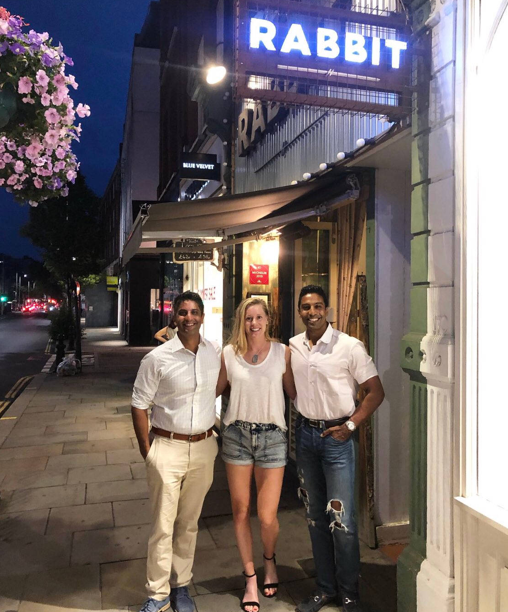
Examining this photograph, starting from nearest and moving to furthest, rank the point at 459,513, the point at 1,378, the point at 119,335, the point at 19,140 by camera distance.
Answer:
the point at 459,513 → the point at 19,140 → the point at 1,378 → the point at 119,335

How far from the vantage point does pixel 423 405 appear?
3.30 meters

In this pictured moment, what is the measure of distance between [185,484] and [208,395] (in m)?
0.63

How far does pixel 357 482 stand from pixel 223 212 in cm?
293

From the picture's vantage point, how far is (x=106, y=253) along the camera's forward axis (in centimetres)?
5720

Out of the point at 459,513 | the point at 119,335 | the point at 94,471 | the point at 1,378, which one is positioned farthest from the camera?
the point at 119,335

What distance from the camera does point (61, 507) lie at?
5.28 m

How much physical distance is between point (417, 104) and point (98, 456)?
19.8 ft

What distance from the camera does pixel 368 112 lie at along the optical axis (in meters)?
3.52

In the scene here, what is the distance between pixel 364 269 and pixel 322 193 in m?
0.84

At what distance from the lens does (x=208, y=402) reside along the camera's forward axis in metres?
3.42

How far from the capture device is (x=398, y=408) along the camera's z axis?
4677mm

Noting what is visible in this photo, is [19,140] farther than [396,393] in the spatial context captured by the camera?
No

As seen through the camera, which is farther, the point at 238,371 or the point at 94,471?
the point at 94,471

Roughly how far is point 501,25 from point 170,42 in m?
15.9

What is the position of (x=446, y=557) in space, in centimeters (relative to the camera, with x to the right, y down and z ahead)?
(115, 150, 300)

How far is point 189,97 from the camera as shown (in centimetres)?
1328

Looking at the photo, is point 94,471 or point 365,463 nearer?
point 365,463

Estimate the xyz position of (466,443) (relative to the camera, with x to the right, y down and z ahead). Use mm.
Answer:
(1221, 790, 2890)

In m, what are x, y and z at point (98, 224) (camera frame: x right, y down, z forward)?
(-8.27, -4.32, 26.70)

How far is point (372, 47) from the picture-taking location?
3.30 metres

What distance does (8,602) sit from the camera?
354 centimetres

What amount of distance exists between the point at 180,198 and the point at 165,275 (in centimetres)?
685
